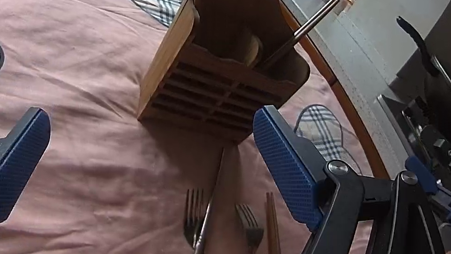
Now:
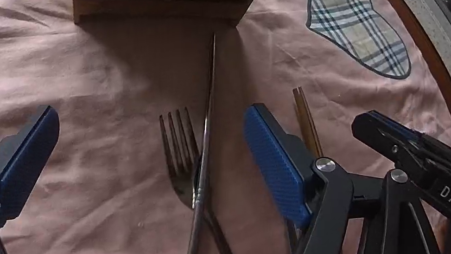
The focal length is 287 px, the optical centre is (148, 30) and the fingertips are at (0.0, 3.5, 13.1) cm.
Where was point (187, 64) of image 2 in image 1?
[203, 164]
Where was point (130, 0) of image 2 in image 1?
[179, 116]
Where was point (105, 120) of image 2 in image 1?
[151, 186]
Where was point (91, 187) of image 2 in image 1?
[137, 223]
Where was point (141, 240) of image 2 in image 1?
out of view
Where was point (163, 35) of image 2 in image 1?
[192, 142]
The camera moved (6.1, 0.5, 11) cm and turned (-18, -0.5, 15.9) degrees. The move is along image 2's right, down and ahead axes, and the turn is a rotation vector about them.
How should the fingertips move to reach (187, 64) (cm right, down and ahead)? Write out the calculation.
In image 1: (203, 164)
Lens distortion: too large to triangulate
Depth by eye: about 20.5 cm
Right of the camera = (x - centre x) * depth / focal length = (187 - 148) * 20.5 / 287 = 2.8 cm
Down from the camera = (y - centre y) * depth / focal length = (64 - 30) * 20.5 / 287 = 2.4 cm
From the fingertips = (right, down, depth) - fingertips = (2.8, 2.4, 20.5) - (0.0, 3.5, 13.1) = (2.8, -1.1, 7.4) cm
Between the fingers? no
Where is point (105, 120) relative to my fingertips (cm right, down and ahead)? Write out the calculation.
In image 1: (151, 186)
Lens distortion: too large to triangulate
Depth by eye: about 16.6 cm
Right of the camera: about -2.6 cm
Down from the camera: about 5.4 cm
From the fingertips = (right, down, depth) - fingertips = (-2.6, 5.4, 16.6) - (0.0, 3.5, 13.1) = (-2.6, 1.9, 3.5) cm
Between the fingers? no
